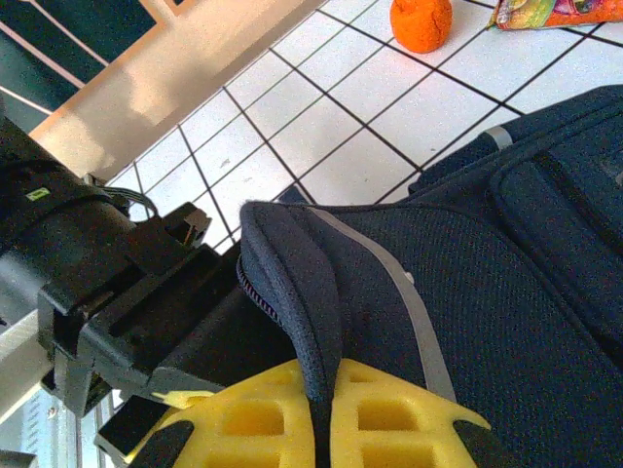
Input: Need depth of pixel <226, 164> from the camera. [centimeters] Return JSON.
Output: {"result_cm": 52.7}
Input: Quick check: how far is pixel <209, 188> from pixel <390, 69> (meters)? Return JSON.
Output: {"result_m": 0.276}
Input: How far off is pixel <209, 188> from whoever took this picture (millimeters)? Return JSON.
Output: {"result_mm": 516}
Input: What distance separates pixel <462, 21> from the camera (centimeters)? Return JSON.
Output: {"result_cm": 44.8}
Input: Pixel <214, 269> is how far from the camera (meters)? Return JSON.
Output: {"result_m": 0.128}
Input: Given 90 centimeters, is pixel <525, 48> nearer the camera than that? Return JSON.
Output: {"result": true}
